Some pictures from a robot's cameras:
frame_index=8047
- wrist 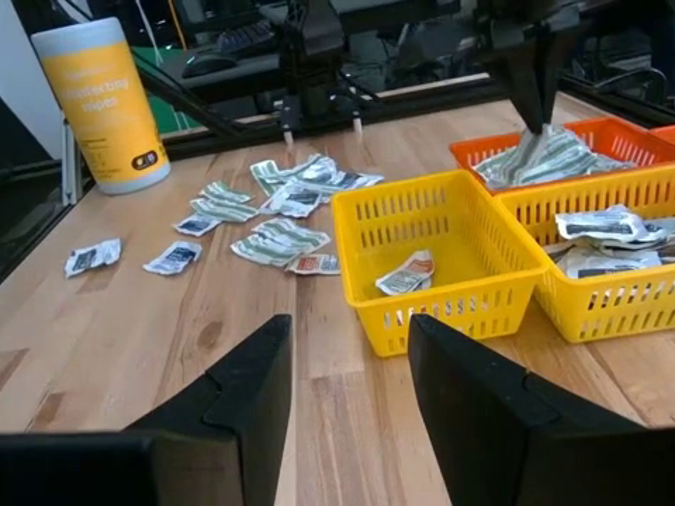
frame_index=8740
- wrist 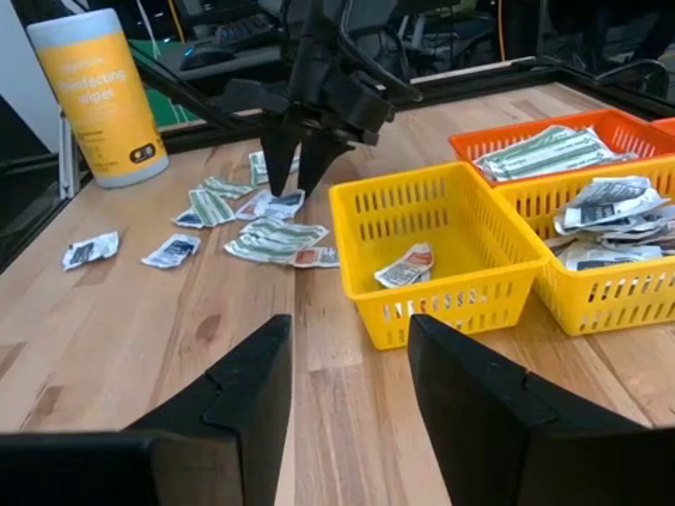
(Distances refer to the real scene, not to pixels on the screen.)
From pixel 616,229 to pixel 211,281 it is 30 centimeters.
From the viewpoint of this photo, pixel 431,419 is 9 centimeters away.
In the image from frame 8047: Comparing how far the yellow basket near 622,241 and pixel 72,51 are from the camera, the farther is pixel 72,51.
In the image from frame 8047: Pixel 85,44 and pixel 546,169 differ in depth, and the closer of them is pixel 546,169.
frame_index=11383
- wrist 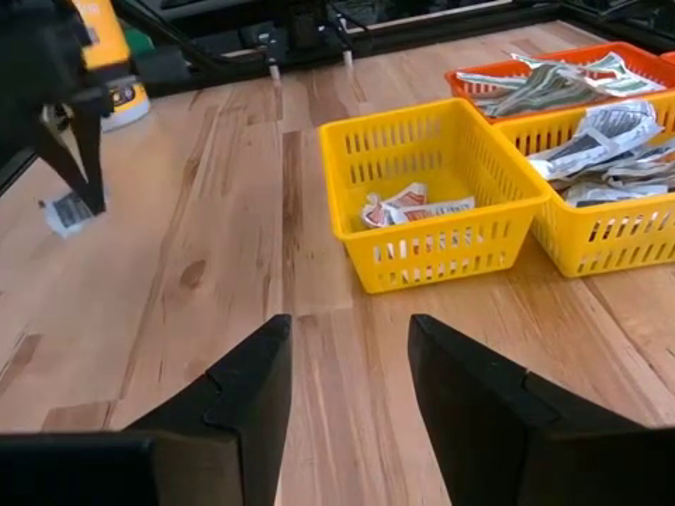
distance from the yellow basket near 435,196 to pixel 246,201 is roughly 16 centimeters
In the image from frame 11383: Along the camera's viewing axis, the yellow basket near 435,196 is 35 centimeters out.
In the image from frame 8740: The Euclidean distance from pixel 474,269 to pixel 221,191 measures 32 centimeters.
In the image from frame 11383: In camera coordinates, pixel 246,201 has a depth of 39 centimeters.
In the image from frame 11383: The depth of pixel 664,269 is 27 centimeters.
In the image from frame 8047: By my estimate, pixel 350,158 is 60 centimeters from the camera.
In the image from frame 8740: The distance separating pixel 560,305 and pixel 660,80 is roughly 49 centimeters.
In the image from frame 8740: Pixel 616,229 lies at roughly 30 centimeters from the camera.
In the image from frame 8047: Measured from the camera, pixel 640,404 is 24 centimeters away.
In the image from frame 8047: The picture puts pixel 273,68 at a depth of 99 centimeters.
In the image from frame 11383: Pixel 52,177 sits 49 centimeters from the camera.
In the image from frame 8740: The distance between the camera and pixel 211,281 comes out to 39 centimeters.
